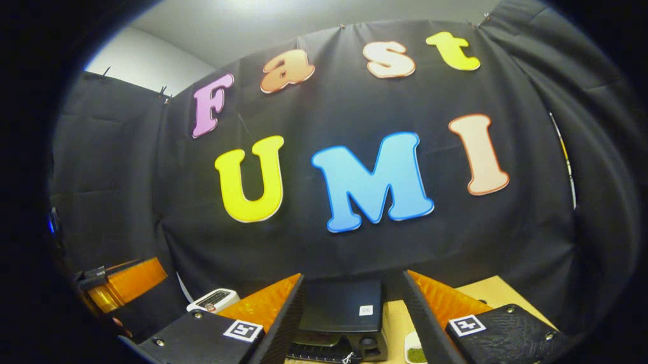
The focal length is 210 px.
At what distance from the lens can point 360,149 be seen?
62.2 cm

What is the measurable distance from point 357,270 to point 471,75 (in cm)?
94.2

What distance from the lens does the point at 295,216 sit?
66.4 centimetres

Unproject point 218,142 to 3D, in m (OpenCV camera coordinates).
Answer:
(-0.439, -0.190, 0.751)

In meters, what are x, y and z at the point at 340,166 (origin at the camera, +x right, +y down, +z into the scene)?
(0.051, -0.056, 0.634)

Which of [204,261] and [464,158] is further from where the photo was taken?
[204,261]

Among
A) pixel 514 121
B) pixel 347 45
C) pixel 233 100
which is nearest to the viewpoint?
pixel 514 121

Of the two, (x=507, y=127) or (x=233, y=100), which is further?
(x=233, y=100)

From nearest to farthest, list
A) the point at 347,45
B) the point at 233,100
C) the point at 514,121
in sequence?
1. the point at 514,121
2. the point at 347,45
3. the point at 233,100

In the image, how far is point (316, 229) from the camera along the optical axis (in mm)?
647

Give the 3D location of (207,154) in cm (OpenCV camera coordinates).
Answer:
(-50.2, -13.9, 76.3)

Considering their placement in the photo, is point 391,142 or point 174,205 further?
point 174,205

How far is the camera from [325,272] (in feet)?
2.083

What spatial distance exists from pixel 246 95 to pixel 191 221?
2.092ft

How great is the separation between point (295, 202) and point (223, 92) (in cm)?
67.5

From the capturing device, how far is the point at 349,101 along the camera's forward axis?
0.639 meters

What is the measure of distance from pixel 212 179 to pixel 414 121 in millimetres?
791

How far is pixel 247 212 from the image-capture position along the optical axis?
0.701m

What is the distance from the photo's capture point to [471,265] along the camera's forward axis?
0.511m

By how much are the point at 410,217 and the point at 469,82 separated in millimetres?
634

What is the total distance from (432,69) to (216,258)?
1.200m

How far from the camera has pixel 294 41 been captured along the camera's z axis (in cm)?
72.4

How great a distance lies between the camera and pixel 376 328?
285mm
